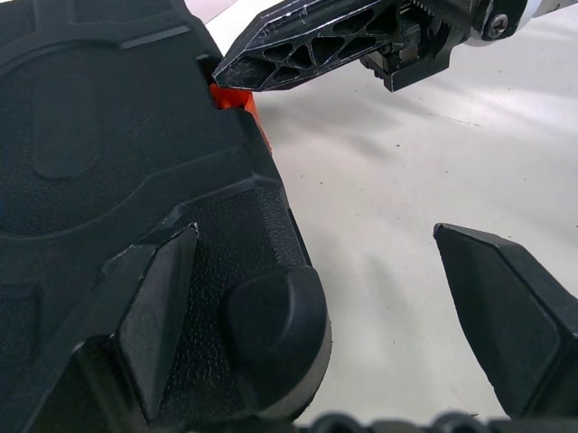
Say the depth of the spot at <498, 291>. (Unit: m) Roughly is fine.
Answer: Roughly 0.08 m.
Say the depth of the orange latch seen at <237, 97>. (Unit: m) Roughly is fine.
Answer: Roughly 0.14 m.
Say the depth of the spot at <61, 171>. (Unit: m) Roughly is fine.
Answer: Roughly 0.12 m.
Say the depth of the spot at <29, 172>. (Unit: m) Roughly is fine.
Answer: Roughly 0.12 m.
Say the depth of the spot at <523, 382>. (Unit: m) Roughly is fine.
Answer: Roughly 0.07 m.
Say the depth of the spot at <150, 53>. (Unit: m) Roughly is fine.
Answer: Roughly 0.15 m.
